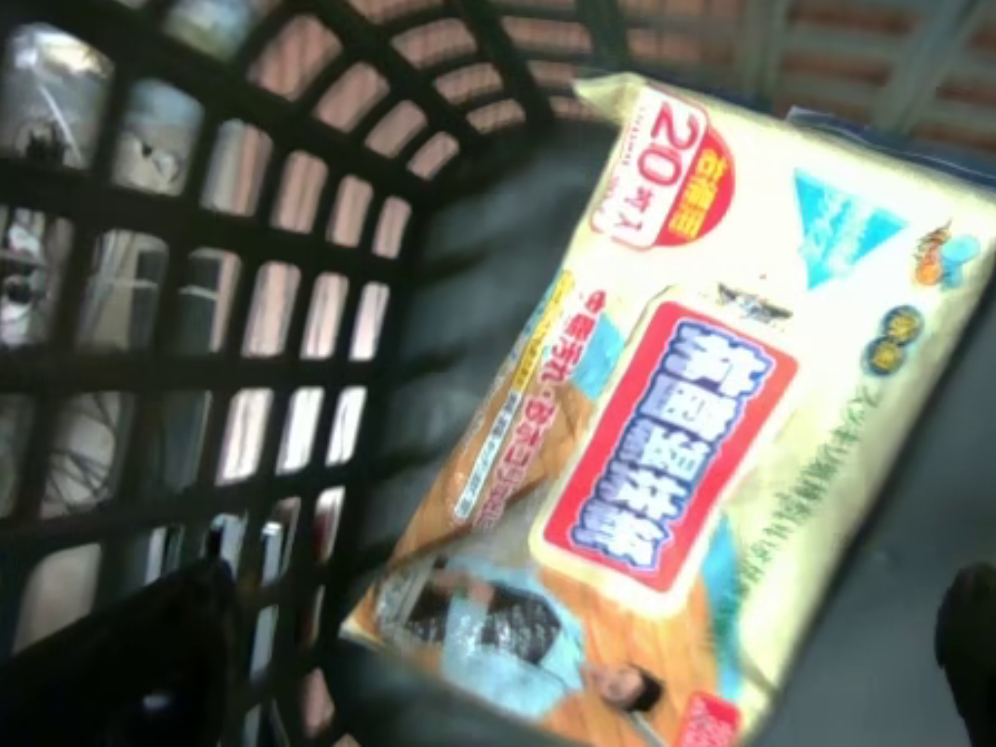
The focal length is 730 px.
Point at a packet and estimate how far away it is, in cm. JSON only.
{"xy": [602, 589], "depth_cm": 21.1}
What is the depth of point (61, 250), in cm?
13.3
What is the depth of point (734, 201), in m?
0.18
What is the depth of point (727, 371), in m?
0.19
